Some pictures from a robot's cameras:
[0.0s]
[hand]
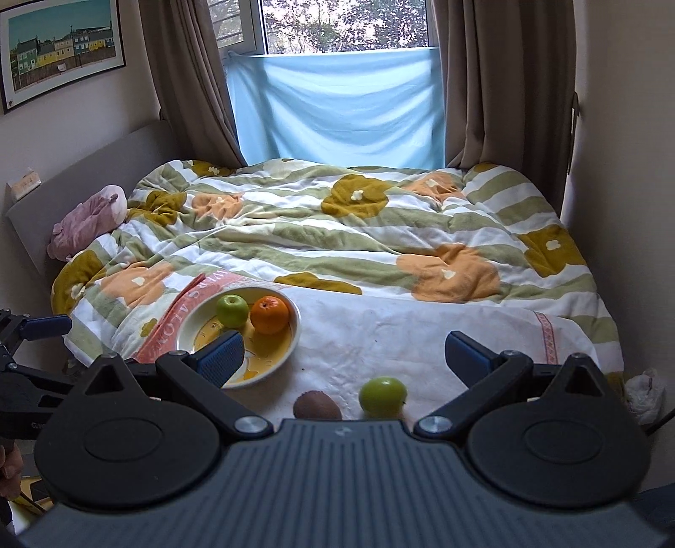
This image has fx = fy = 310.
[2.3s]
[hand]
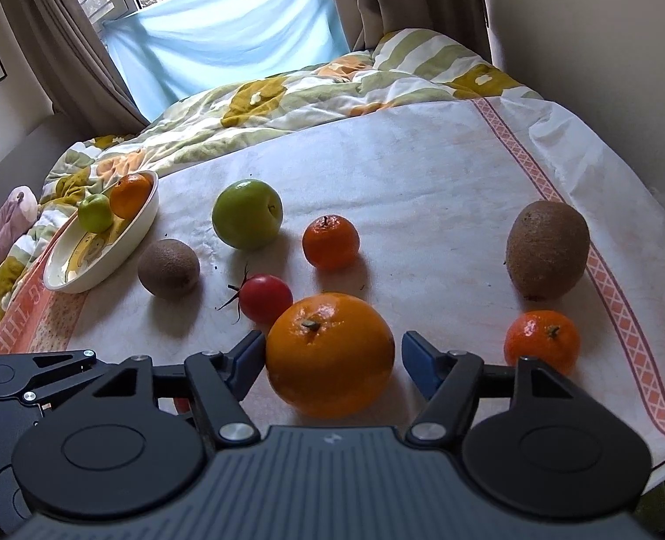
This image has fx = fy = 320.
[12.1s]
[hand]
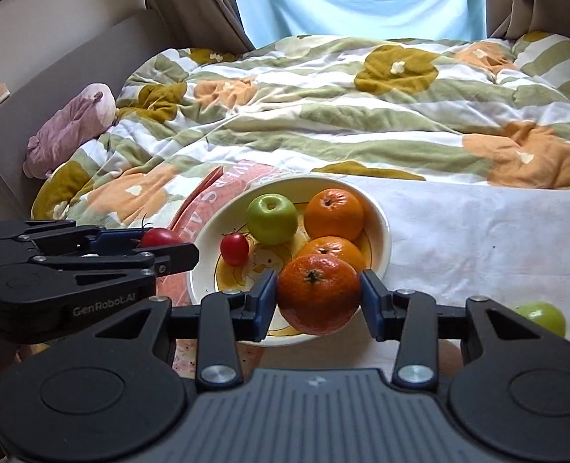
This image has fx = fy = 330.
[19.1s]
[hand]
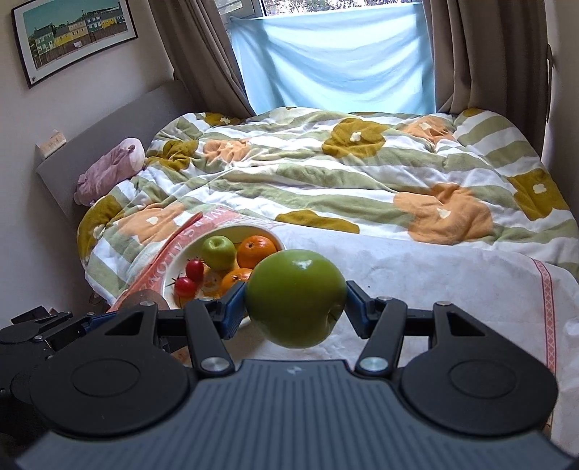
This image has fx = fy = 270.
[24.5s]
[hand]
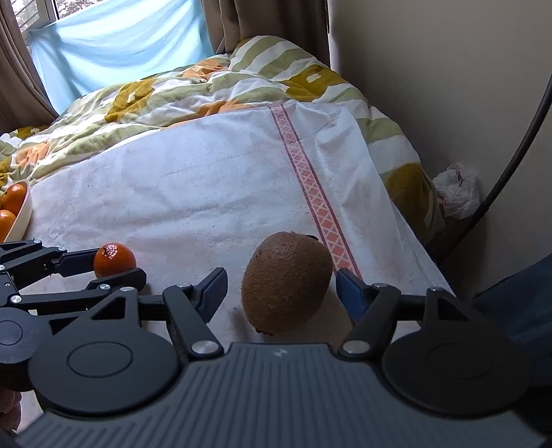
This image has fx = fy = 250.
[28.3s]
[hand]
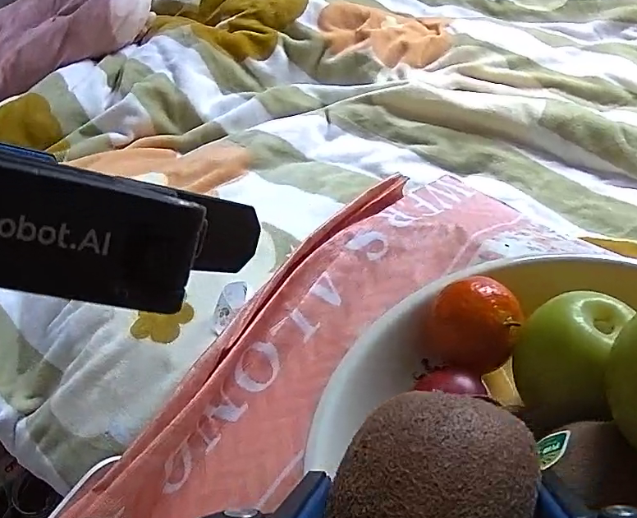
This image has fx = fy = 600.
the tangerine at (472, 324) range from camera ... 22.7 centimeters
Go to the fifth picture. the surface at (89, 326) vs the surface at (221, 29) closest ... The surface at (89, 326)
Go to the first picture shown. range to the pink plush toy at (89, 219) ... 93.7 centimeters
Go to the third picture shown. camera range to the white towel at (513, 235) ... 28.0 centimeters
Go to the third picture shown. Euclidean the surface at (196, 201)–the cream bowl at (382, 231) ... 25.5 centimeters
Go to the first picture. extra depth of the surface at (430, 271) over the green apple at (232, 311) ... 35.1 centimeters
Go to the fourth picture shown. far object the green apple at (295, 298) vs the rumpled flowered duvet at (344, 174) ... The rumpled flowered duvet
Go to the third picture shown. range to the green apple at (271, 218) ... 32.4 centimeters
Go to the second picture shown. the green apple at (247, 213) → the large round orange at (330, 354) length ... 14.6 centimeters
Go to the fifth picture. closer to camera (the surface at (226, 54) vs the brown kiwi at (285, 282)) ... The brown kiwi at (285, 282)
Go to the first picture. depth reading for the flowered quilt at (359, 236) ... 97.2 centimeters
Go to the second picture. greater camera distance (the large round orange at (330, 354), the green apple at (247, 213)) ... The green apple
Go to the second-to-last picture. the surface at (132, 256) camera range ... 17.7 centimeters
